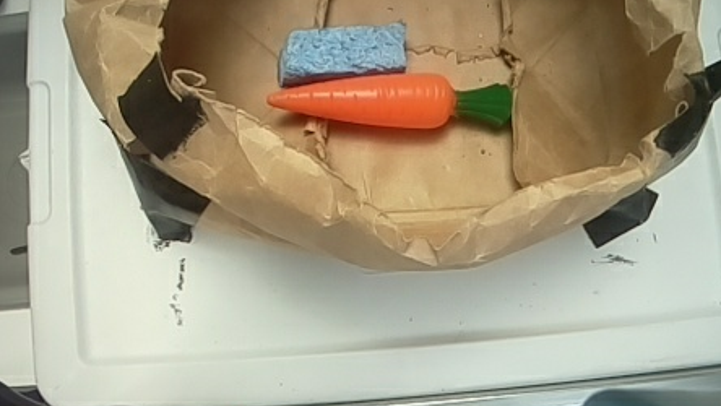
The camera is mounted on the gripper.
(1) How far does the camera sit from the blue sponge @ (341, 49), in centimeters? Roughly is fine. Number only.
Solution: 27
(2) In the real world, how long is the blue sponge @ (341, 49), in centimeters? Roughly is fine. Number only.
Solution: 7
